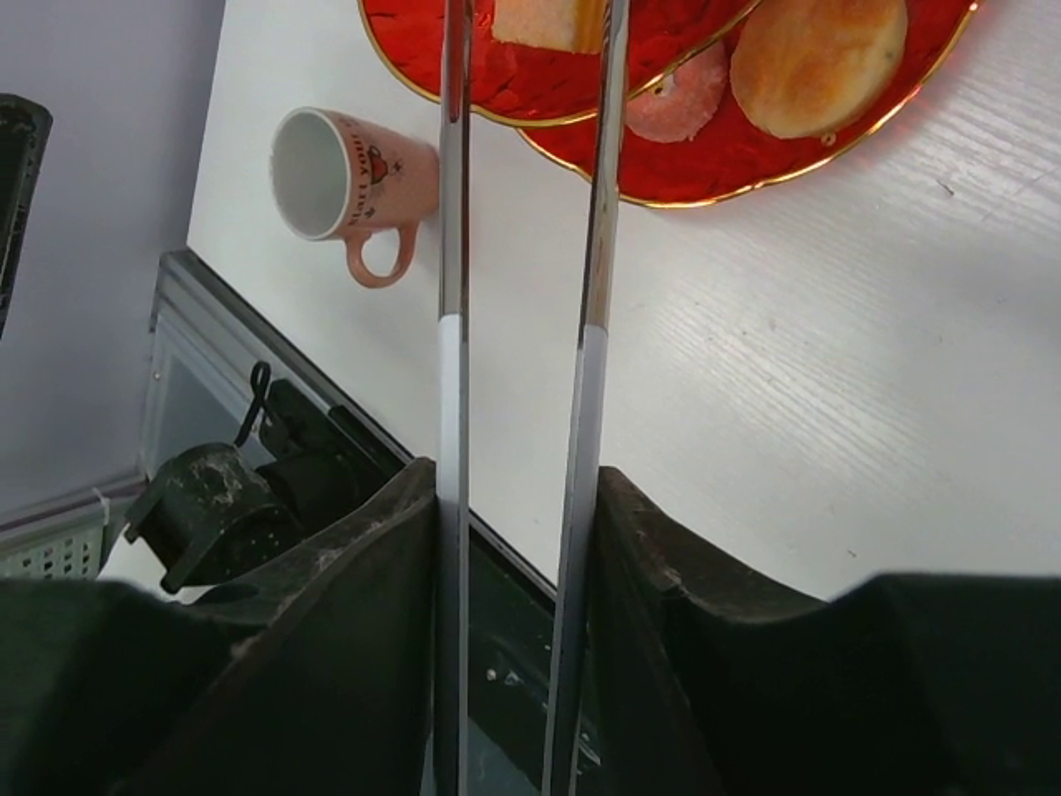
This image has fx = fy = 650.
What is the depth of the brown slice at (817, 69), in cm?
23.9
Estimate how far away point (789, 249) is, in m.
0.30
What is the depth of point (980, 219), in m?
0.26
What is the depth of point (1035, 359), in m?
0.26
